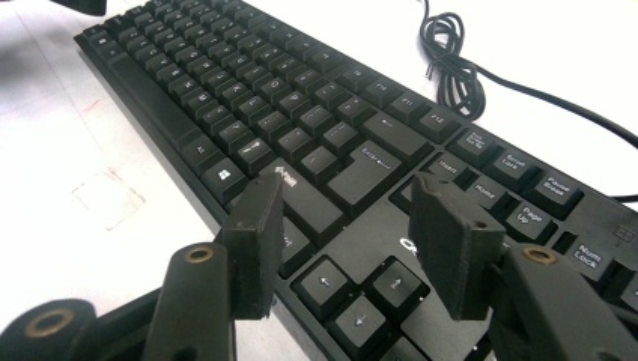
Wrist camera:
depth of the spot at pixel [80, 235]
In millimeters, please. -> Approximately 167 millimetres.
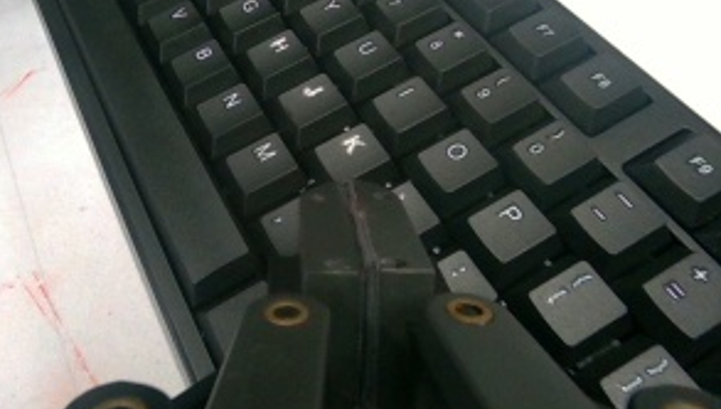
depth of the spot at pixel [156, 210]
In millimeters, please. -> Approximately 122 millimetres.
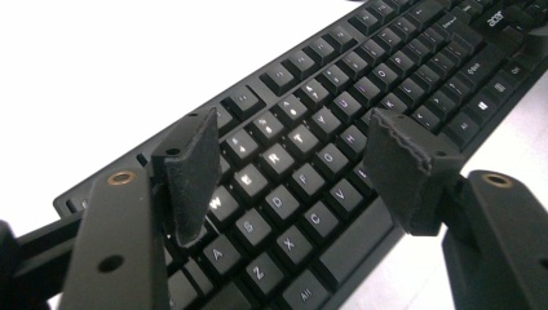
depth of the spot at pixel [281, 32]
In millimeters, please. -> Approximately 219 millimetres.
